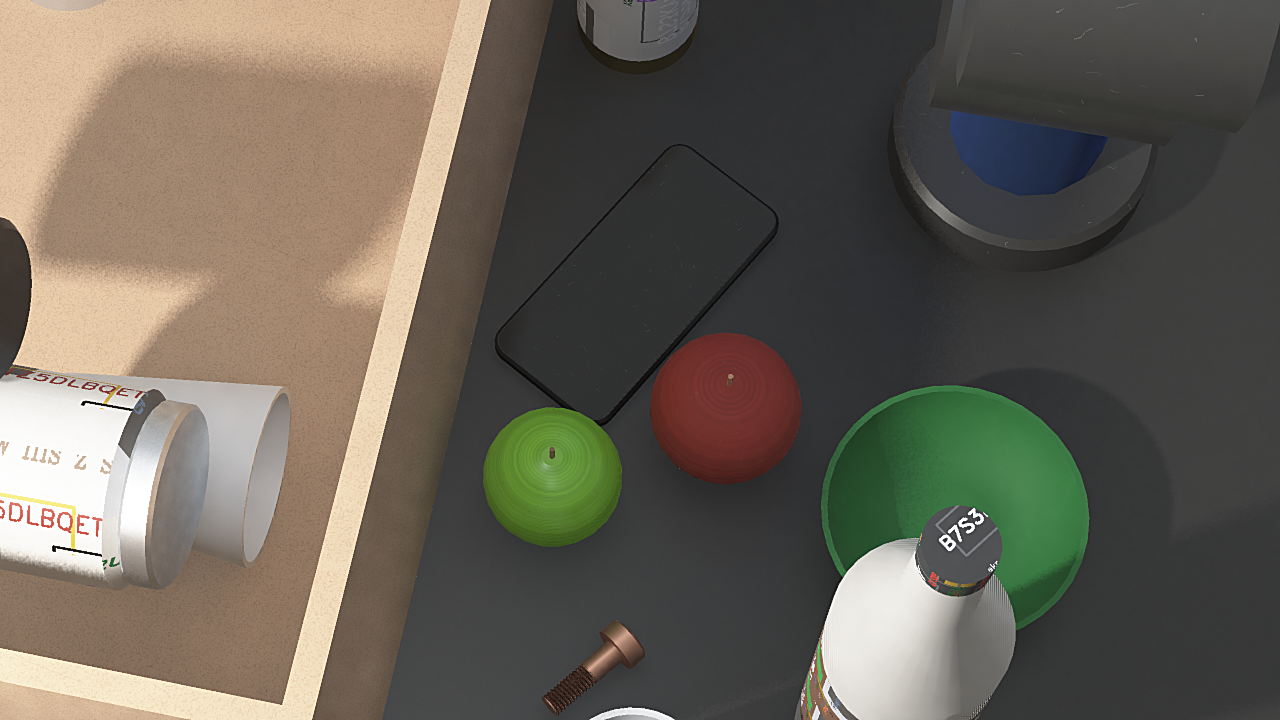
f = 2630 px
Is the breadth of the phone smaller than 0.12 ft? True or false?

False

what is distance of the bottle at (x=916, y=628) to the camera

About 3.3 ft

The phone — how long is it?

About 0.5 ft

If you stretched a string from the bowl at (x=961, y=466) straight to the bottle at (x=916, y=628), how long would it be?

About 0.9 ft

